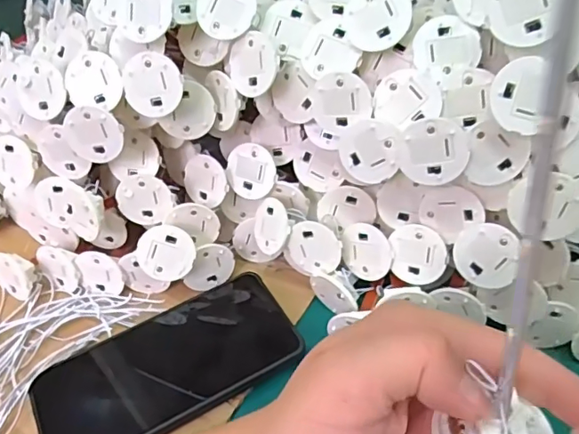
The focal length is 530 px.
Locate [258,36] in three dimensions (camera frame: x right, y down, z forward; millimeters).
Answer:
(-19, -111, 327)

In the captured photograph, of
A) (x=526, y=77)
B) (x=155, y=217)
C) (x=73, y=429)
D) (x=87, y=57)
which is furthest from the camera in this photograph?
(x=155, y=217)

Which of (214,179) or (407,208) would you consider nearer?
(407,208)

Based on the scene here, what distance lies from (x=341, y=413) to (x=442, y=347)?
3.7 centimetres

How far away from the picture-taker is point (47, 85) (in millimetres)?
347

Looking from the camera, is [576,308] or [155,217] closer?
[576,308]

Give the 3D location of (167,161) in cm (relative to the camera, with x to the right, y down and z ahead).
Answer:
(-9.4, -4.3, 40.9)

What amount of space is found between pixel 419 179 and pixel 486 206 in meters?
0.049

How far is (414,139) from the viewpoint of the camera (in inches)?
11.61

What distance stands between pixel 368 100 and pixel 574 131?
4.51 inches

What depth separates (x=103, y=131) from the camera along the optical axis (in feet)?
1.108

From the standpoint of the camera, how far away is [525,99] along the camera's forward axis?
280 mm

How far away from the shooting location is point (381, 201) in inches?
13.50

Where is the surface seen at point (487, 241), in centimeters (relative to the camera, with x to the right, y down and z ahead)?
(11.5, 1.4, 31.2)

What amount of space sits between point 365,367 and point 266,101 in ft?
0.759

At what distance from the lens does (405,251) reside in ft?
1.125

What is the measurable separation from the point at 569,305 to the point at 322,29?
0.227 meters

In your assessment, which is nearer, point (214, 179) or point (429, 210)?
point (429, 210)

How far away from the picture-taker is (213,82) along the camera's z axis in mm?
353

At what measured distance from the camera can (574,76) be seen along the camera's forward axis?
318mm

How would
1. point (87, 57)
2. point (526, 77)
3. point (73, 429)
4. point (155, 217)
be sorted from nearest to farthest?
point (526, 77), point (73, 429), point (87, 57), point (155, 217)

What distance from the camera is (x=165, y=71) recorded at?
0.324 m

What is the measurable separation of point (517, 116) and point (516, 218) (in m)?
0.059
